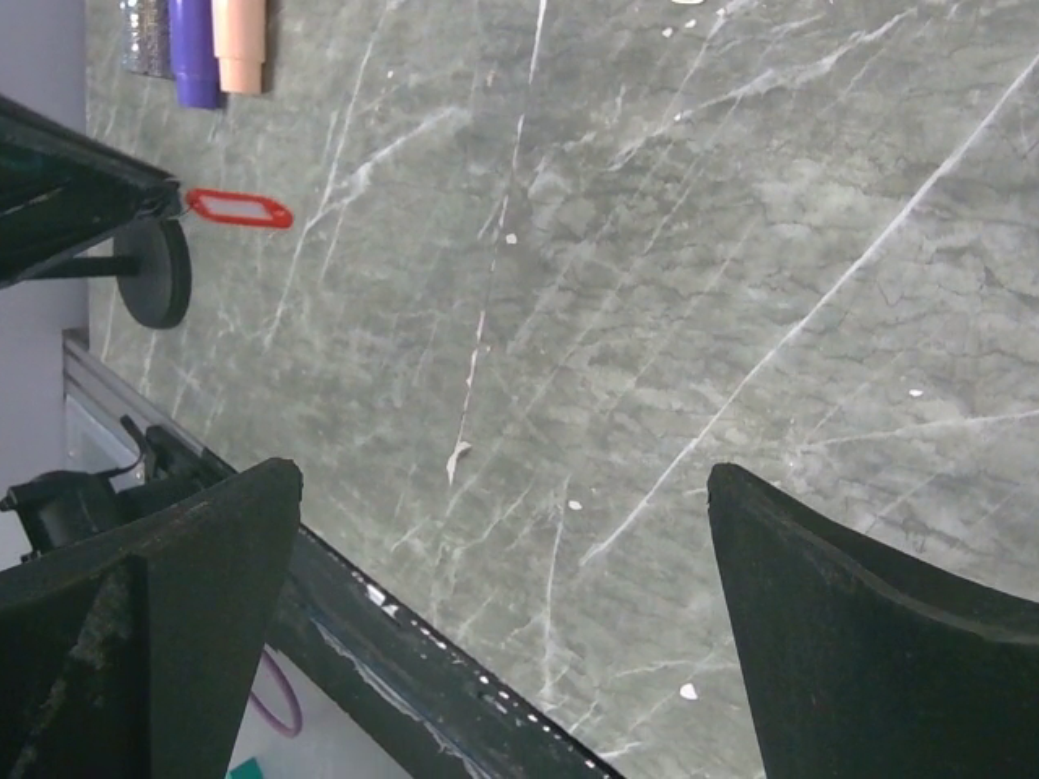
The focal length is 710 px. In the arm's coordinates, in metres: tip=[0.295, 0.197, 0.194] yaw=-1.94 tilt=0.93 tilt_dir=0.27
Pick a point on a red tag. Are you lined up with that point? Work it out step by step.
Red tag: at (258, 215)
Spot straight below the gripper: (792, 371)
Error right in the picture ≈ -0.376 m
Error up in the picture ≈ 0.077 m
Picture right, in the arm's axes = (cos(yaw), sin(yaw)) = (cos(-1.94), sin(-1.94)) = (-0.361, -0.933)
Picture up, in the arm's axes = (-sin(yaw), cos(yaw)) = (0.933, -0.361)
Move = error right × picture right + error up × picture up = -0.376 × (-0.361, -0.933) + 0.077 × (0.933, -0.361) = (0.208, 0.323) m
Target = tip + move = (0.295, 0.197) + (0.208, 0.323) = (0.503, 0.520) m
Distance to move = √(0.208² + 0.323²) = 0.384 m
Lined up (within 0.02 m)? 0.384 ≥ 0.02, so no
